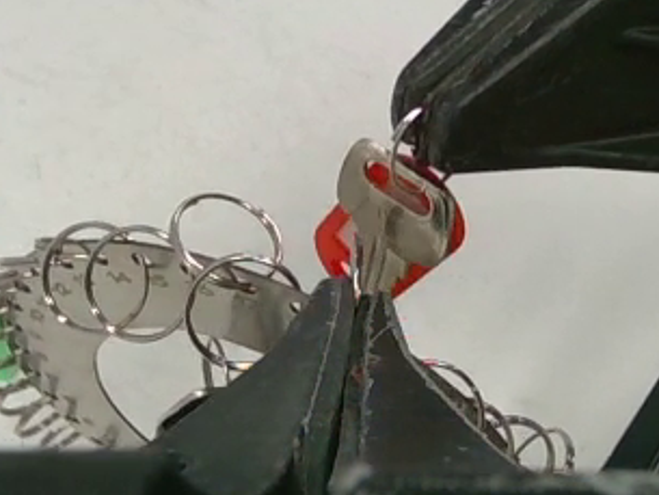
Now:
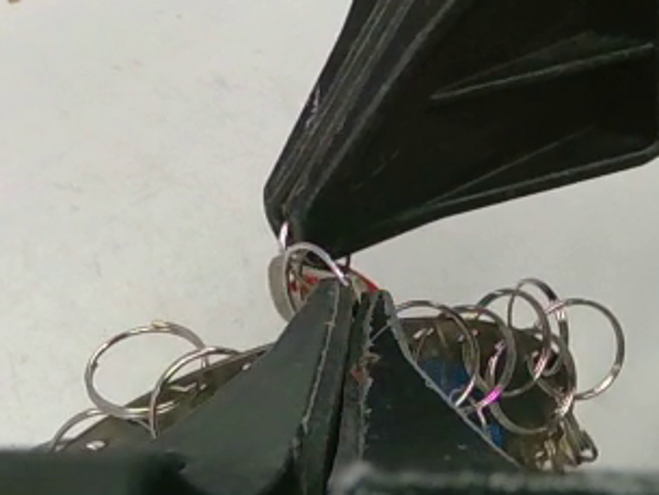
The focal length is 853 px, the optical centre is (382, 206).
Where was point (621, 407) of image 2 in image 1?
[545, 417]
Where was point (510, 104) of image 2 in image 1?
moved
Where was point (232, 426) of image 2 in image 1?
on the gripper
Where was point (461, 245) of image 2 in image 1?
hidden
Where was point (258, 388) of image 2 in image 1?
on the gripper
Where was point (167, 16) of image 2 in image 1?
out of view
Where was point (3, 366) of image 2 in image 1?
out of view
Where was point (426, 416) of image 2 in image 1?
on the gripper
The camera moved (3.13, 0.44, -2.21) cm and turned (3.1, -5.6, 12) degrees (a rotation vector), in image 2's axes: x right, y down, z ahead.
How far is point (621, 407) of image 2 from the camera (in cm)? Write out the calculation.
Same point in image 1: (545, 417)
Lens distortion: small
Corrected for the turn = (545, 417) rotated by (-3.1, 5.6, -12) degrees = (683, 423)
Shift in x = 683 - 621 = 62 px
Pixels from centre = 683 - 382 = 301 px
Depth = (focal length * move right - pixels from centre * move ahead) / shift = (853 * 3.13 - 301 * (-2.21)) / 62 = (2669.89 - (-665.21)) / 62 = 3335.1 / 62 = 53.8 cm
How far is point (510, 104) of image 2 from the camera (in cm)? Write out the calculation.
Same point in image 1: it moved, so can't triangulate
Depth by eye ~ 16.9 cm
